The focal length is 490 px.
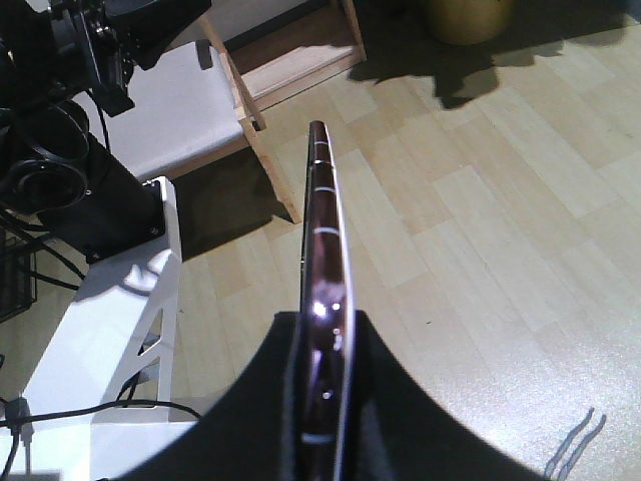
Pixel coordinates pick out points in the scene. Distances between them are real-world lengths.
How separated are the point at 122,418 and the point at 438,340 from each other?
853mm

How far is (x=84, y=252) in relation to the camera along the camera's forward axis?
48.5 cm

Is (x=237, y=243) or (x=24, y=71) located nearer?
(x=24, y=71)

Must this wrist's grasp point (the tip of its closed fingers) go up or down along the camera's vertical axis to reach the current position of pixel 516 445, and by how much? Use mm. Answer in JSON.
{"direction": "down", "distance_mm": 421}

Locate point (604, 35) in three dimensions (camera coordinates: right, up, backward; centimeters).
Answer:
(85.3, 57.7, -153.8)

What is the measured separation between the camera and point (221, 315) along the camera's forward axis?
4.481 ft

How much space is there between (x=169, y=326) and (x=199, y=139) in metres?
0.708

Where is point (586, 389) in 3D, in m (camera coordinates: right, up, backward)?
(0.542, -0.344, -1.044)

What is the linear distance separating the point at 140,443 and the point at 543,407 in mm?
882

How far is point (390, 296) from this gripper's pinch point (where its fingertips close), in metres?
1.169

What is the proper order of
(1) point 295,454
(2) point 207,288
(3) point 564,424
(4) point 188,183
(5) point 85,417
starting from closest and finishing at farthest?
1. (1) point 295,454
2. (5) point 85,417
3. (3) point 564,424
4. (2) point 207,288
5. (4) point 188,183

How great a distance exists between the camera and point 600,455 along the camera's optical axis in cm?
97.5

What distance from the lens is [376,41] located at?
180.9 centimetres

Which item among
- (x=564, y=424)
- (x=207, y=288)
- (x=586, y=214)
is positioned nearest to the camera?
(x=564, y=424)

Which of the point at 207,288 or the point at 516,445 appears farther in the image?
the point at 207,288

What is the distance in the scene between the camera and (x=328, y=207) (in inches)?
5.51

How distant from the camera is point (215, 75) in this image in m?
1.271

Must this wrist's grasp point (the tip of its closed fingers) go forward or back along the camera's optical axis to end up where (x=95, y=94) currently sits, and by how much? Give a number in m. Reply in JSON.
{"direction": "forward", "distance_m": 0.223}

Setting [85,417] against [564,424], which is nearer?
[85,417]

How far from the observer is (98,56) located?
1.140 ft

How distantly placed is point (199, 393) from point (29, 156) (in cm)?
99.7

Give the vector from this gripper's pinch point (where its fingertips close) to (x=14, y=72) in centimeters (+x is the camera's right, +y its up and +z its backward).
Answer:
(-21.5, 13.5, -22.4)

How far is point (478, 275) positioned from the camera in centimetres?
123.8

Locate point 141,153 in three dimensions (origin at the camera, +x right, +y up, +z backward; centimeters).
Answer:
(-43.6, 16.7, -118.4)

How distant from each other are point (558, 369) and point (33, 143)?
1073mm

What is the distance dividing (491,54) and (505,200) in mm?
571

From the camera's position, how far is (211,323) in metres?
1.361
